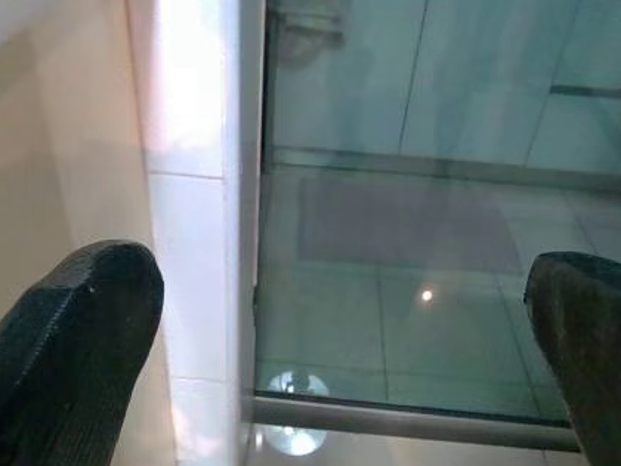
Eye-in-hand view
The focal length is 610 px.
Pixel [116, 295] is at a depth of 0.083 m.
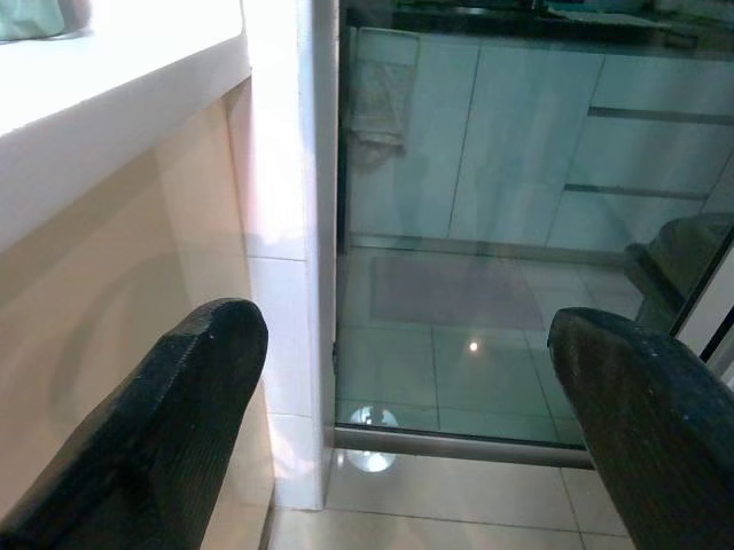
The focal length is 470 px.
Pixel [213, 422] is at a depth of 0.075 m.
